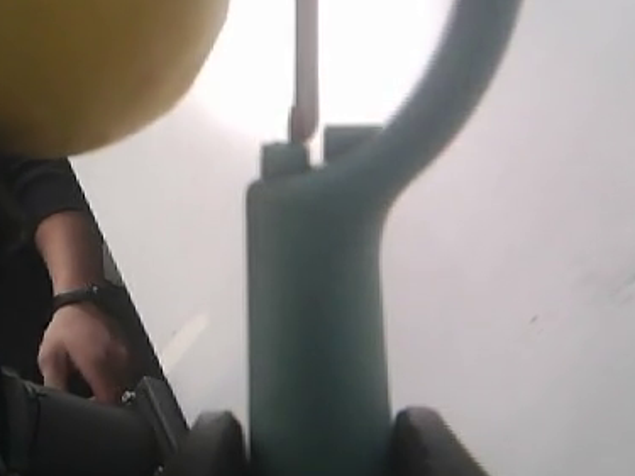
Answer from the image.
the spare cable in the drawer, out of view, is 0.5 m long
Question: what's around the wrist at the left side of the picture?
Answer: It's a dark band, maybe a bracelet or watch strap.

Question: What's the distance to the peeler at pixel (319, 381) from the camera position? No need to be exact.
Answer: 10 cm

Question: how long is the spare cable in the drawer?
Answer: The spare cable is 0.5 m long.

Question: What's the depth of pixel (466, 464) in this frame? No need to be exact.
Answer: 10 cm

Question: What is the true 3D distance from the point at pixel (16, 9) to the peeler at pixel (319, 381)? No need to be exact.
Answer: 6 cm

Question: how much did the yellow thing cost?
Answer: Can't tell from the photo.

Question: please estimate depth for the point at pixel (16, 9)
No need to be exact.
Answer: 9 cm

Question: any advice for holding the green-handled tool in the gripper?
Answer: Keep a firm grip on the straight part of the handle so it doesn't twist, and keep its upper end clear of the person's hand.

